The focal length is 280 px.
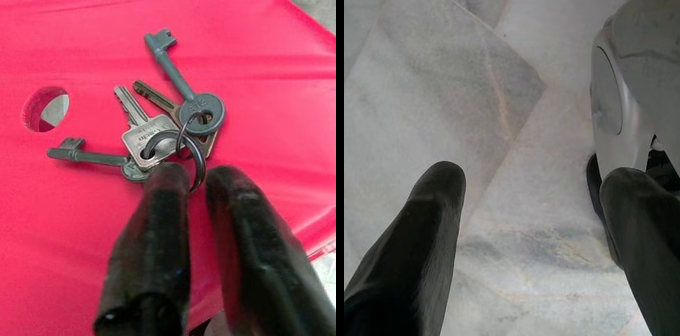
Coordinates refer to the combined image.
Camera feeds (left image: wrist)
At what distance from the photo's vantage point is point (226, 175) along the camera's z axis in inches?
3.85

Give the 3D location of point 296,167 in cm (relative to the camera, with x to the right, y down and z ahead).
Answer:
(5.1, 0.0, 10.9)

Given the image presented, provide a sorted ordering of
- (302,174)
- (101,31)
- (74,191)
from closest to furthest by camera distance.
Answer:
(302,174) < (74,191) < (101,31)

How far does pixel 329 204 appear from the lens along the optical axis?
4.01 inches

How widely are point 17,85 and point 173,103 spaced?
0.119 meters

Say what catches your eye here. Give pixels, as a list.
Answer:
- thin steel ring [191, 150]

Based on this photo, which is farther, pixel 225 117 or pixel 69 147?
pixel 69 147

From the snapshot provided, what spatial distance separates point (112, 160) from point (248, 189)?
0.070m

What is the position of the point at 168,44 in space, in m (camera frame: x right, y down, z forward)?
(0.000, -0.063, 0.144)

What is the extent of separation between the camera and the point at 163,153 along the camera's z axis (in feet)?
0.398

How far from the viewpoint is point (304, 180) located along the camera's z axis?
10.6 cm

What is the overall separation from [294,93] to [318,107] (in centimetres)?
1.2

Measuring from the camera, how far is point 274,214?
0.069 meters

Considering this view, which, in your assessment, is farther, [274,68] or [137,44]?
[137,44]

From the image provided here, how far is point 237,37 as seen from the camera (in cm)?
13.7

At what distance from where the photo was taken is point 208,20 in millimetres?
147

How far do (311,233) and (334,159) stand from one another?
30 millimetres

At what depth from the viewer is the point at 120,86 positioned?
0.491 feet
